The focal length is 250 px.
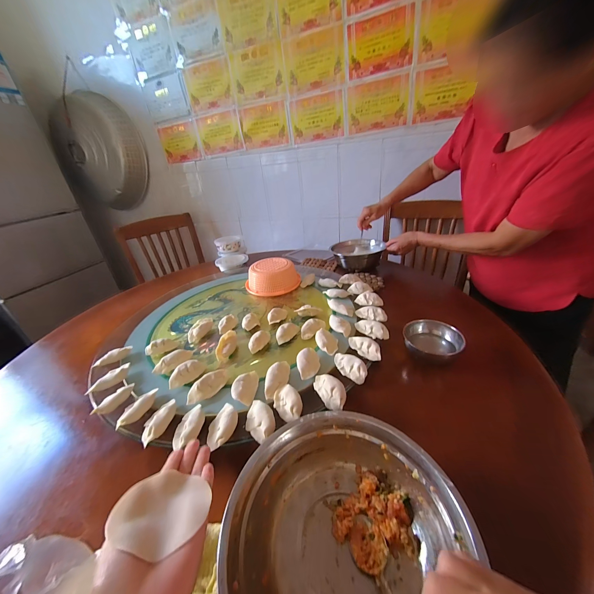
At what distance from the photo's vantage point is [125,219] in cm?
164.3

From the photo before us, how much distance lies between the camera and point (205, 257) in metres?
1.589

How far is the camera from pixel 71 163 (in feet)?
4.693

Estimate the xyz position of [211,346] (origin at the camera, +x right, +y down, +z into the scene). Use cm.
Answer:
(-18.9, 11.0, 56.0)

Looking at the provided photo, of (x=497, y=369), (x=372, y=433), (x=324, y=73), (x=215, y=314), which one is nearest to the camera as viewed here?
(x=372, y=433)

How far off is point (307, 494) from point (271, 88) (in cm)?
147.6

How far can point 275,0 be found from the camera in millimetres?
1014

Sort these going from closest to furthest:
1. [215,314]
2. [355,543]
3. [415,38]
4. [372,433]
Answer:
[355,543] < [372,433] < [215,314] < [415,38]

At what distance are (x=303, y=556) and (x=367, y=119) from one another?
54.53 inches

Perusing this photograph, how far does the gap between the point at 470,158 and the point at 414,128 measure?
43.6 cm

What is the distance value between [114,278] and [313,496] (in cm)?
195.1

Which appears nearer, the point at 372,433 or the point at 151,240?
the point at 372,433

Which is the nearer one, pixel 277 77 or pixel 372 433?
pixel 372 433

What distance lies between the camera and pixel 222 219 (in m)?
1.525

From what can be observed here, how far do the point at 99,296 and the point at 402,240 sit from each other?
1.868 m

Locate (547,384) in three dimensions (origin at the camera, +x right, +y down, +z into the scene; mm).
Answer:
(454, 159, 456)

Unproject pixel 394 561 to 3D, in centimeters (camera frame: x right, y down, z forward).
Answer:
(10.7, 28.9, 27.5)

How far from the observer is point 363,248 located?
101.4 cm

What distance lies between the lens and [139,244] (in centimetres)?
139.6

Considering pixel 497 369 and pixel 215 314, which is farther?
pixel 215 314

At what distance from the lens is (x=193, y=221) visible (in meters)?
1.553

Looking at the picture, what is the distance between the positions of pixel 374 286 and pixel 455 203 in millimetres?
630

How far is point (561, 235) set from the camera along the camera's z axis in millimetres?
628
